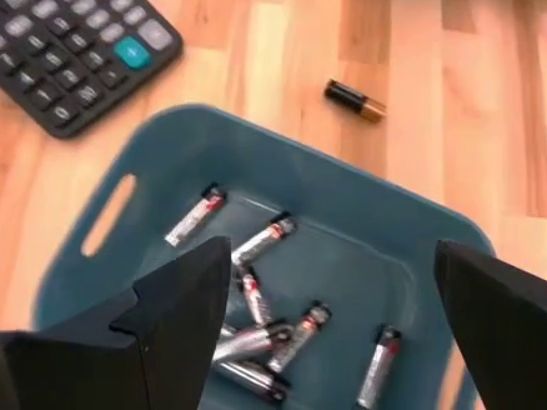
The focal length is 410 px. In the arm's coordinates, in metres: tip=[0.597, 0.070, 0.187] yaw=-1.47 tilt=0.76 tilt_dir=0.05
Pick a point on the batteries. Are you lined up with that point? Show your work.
Batteries: pixel (265, 323)
Where the gripper would land if lowered straight down: (307, 318)
Gap right in the picture: about -0.026 m
Gap up in the picture: about -0.002 m
Picture right, in the arm's axes = (cos(yaw), sin(yaw)) = (cos(-1.47), sin(-1.47)) = (0.101, -0.995)
Picture up, in the arm's axes = (-sin(yaw), cos(yaw)) = (0.995, 0.101)
Move = gap right * picture right + gap up * picture up = -0.026 * (0.101, -0.995) + (-0.002) * (0.995, 0.101) = (-0.005, 0.026) m
Goal = tip + move = (0.597, 0.070) + (-0.005, 0.026) = (0.592, 0.096) m
Distance to move = sqrt((-0.005)^2 + 0.026^2) = 0.026 m
Lined up (within 0.02 m)? 0.026 >= 0.02, so no
